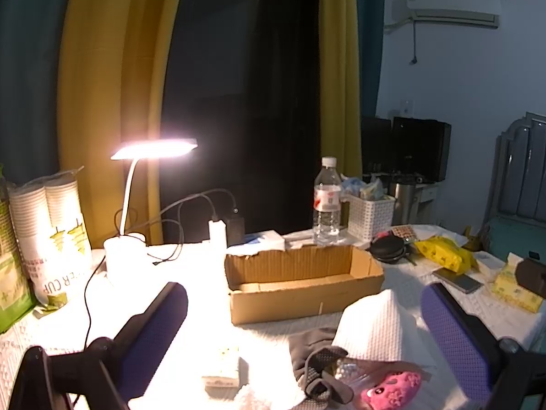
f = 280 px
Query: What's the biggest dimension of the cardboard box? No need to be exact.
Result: 276 mm
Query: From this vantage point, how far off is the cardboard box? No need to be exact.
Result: 407 mm
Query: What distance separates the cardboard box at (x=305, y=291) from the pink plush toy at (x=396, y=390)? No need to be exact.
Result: 202 mm
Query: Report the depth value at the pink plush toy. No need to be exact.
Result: 252 mm
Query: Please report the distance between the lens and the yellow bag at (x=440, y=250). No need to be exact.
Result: 594 mm
